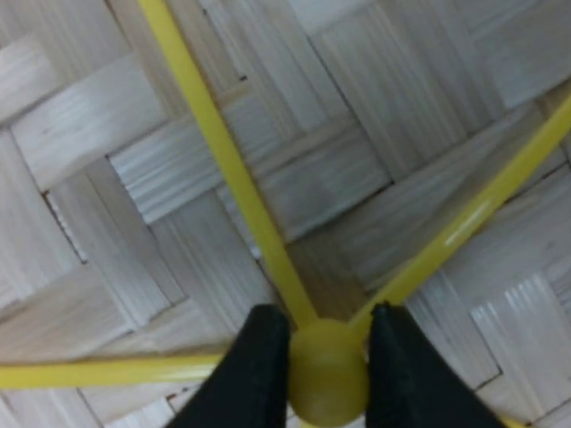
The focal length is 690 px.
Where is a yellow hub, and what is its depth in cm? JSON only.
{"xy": [326, 373], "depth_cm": 10.9}
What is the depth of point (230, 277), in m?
0.122
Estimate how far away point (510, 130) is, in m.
0.131
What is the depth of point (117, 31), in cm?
12.3
